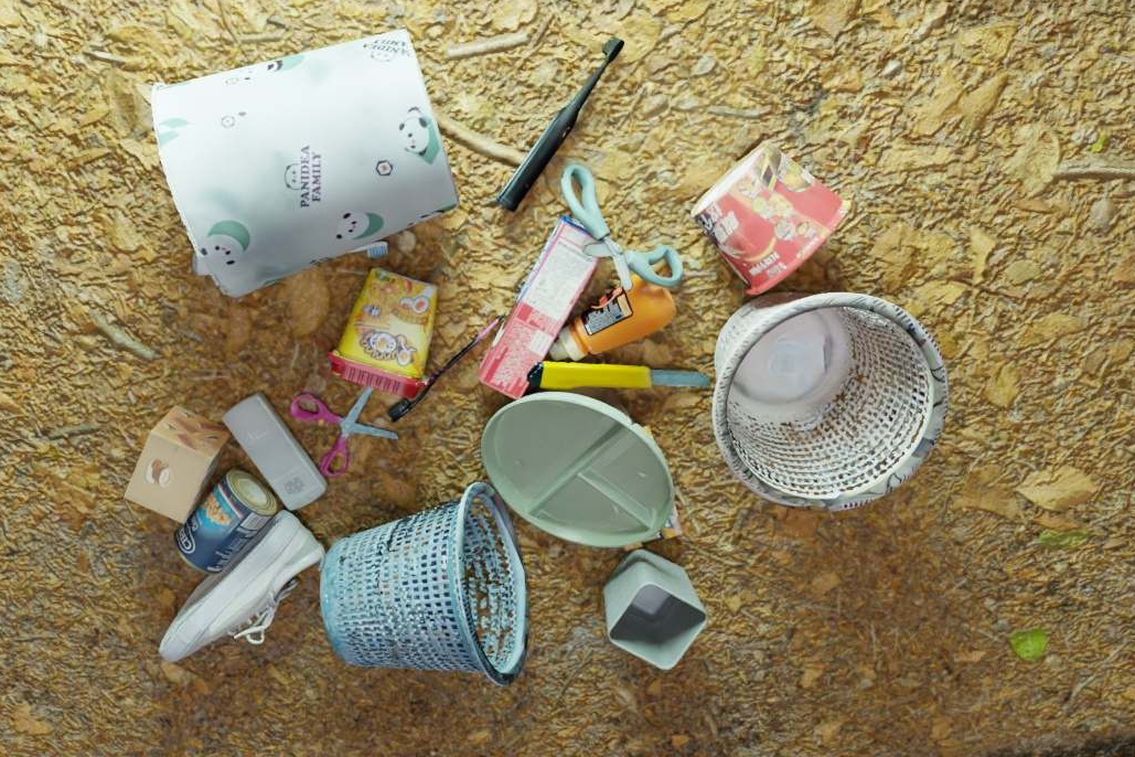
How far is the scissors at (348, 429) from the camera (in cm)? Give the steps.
Edges: (300, 394), (342, 473)
Real span across the line of sight ≈ 10.8 cm
Span in the image = sqrt((342 - 300)^2 + (473 - 394)^2) = 89 px
Focal length ≈ 1010 px
Depth = focal length * real span / span in the image = 1010 * 10.8 / 89 = 122.6 cm
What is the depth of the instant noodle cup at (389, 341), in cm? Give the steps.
Edges: (406, 276), (372, 387)
Real span across the line of sight ≈ 12.9 cm
Span in the image = sqrt((406 - 372)^2 + (387 - 276)^2) = 116 px
Depth = focal length * real span / span in the image = 1010 * 12.9 / 116 = 112.3 cm
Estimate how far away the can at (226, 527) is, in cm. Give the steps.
Edges: (261, 482), (188, 563)
Real span across the line of sight ≈ 13.1 cm
Span in the image = sqrt((261 - 188)^2 + (563 - 482)^2) = 109 px
Depth = focal length * real span / span in the image = 1010 * 13.1 / 109 = 121.4 cm
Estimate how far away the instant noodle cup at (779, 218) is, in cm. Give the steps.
Edges: (746, 292), (844, 201)
Real span across the line of sight ≈ 14.0 cm
Span in the image = sqrt((844 - 746)^2 + (292 - 201)^2) = 134 px
Depth = focal length * real span / span in the image = 1010 * 14.0 / 134 = 105.5 cm
